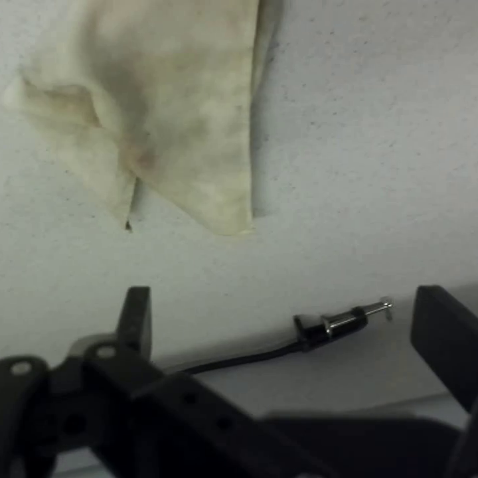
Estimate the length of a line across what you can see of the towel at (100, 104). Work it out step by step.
Real size ≈ 16.1 cm
Edge pixels: (4, 96), (249, 117)
Apparent size = √((249 - 4)² + (117 - 96)²) = 246 px
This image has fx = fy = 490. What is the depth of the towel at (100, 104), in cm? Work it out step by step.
Distance = focal length · real size / apparent size = 490 · 16.1 / 246 = 32.1 cm
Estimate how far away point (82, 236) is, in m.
0.440
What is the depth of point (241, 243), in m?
0.463
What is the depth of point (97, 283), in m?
0.497
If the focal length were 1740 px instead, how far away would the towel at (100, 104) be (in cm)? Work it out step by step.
Distance = focal length · real size / apparent size = 1740 · 16.1 / 246 = 113.9 cm
